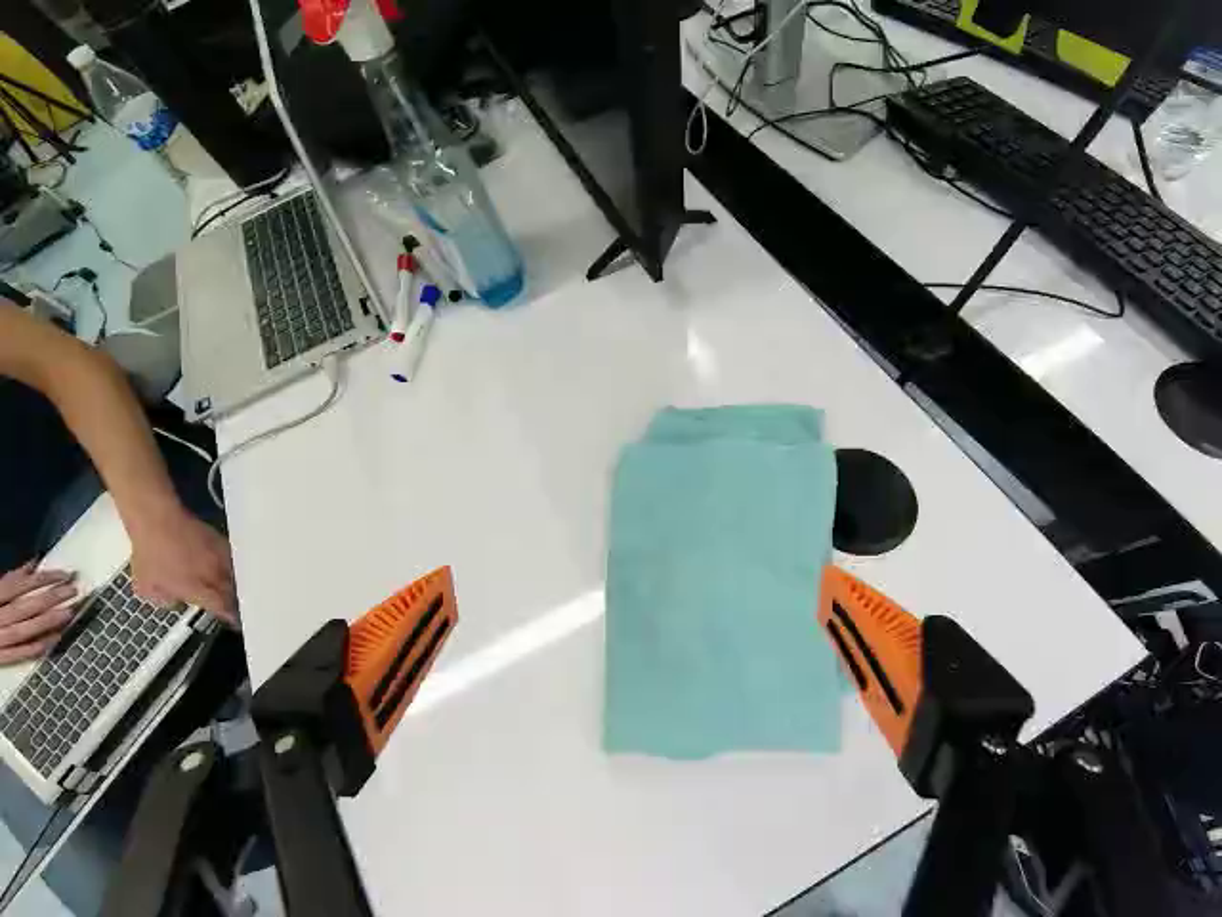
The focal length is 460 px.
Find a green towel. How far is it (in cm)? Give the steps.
Position in the image: (722, 497)
Endpoints: (723, 409), (723, 751)
Apparent size = 751 - 409 = 342 px
Actual size ~ 25.8 cm
Depth = focal length * actual size / apparent size = 460 * 25.8 / 342 = 34.7 cm
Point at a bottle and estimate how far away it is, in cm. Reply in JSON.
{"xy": [155, 132], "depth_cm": 53.0}
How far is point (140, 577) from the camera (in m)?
0.491
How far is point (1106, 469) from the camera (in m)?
0.349
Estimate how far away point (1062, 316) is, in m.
0.393
